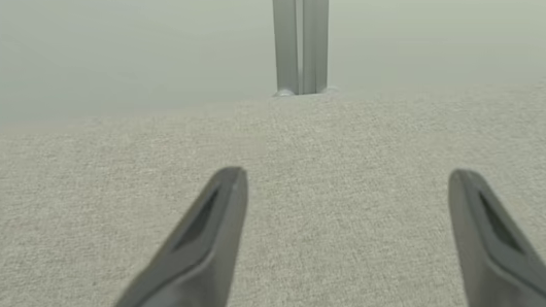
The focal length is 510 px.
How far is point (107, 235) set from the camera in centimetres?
28.6

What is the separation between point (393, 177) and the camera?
1.041 feet

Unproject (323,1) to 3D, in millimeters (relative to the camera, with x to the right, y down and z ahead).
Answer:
(73, -214, 707)

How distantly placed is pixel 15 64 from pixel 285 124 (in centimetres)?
47.0

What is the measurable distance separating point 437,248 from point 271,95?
53.7cm

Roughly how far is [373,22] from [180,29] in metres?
0.273

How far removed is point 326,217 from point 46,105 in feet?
1.874

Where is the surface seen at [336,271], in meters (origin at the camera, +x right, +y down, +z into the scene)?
(0.032, 0.059, 0.250)

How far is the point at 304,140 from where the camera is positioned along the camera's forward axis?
0.367m

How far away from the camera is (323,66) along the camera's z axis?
29.76 inches

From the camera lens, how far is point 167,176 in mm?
334

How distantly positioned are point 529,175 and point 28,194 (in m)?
0.316

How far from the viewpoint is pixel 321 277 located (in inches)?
9.79

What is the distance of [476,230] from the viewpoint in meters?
0.087

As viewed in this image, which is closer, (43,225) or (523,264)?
(523,264)

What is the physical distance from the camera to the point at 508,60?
792mm

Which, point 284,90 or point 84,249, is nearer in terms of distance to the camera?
point 84,249

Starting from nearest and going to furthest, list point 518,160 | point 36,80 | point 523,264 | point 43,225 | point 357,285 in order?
point 523,264 → point 357,285 → point 43,225 → point 518,160 → point 36,80

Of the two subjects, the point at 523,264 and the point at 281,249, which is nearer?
the point at 523,264

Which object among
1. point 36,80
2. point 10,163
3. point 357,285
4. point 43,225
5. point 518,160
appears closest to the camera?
point 357,285

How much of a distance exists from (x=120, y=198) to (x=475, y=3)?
2.077 ft

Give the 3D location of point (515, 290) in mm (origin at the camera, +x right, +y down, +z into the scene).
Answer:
(38, 21, 75)

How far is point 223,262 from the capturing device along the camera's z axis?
87mm
